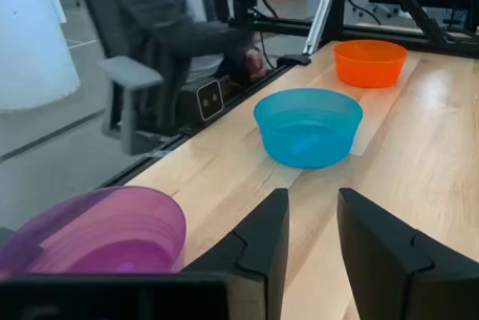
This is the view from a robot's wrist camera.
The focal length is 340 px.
<question>Horizontal alignment with the purple bowl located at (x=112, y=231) requires moving which way, left or right?</question>
<answer>Left</answer>
<question>Along the approach axis only, how far from the fingertips to the purple bowl?</question>
<answer>Approximately 13.1 cm</answer>
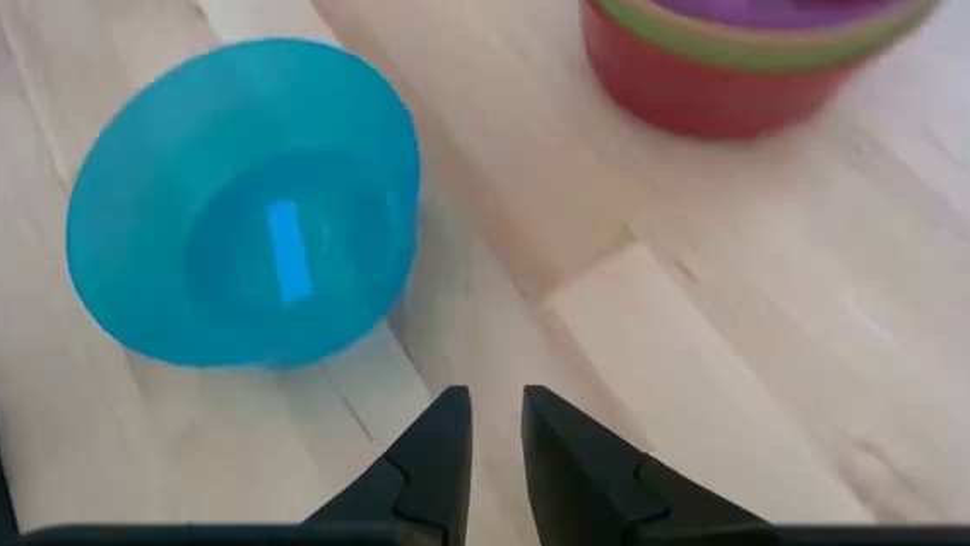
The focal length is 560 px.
<question>Horizontal alignment with the bowl located at (x=243, y=211) requires moving which way, left or right?</question>
<answer>Left</answer>
<question>Along the approach axis only, how far from the fingertips to the bowl located at (x=243, y=211)?</question>
<answer>Approximately 13.1 cm</answer>
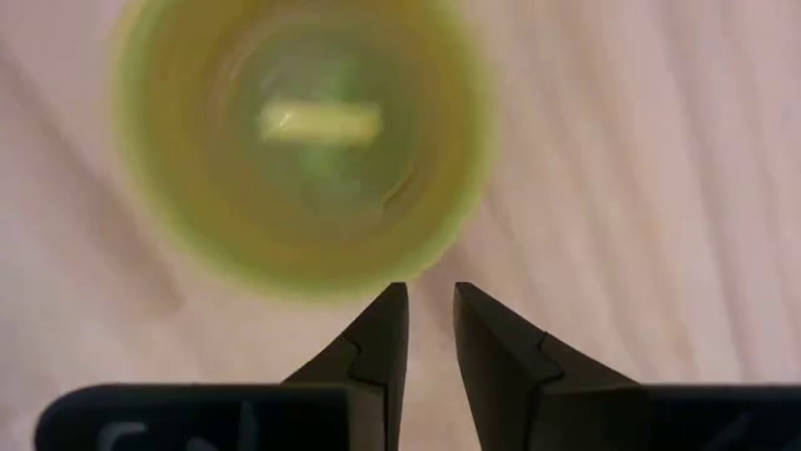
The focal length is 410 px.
<question>Along the approach axis only, how far from the fingertips to the yellow bowl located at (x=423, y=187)?</question>
<answer>Approximately 9.2 cm</answer>
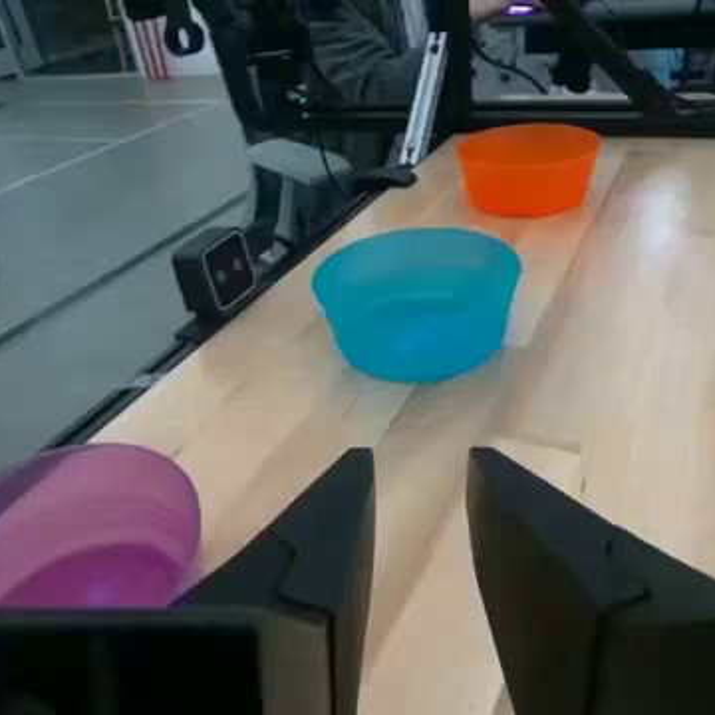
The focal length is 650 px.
<question>Along the approach axis only, how far from the fingertips to the bowl located at (x=416, y=288)?</question>
<answer>Approximately 32.2 cm</answer>
